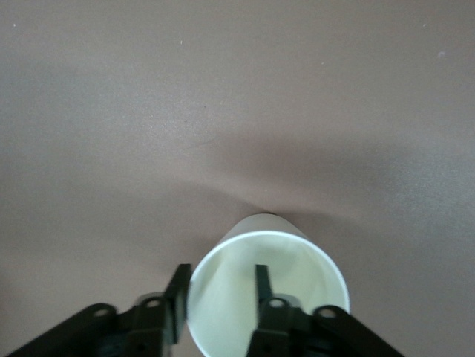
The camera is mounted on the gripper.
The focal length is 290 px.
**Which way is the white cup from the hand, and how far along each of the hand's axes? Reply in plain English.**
0.000 m to the left, 0.009 m down and 0.003 m forward from the fingertips.

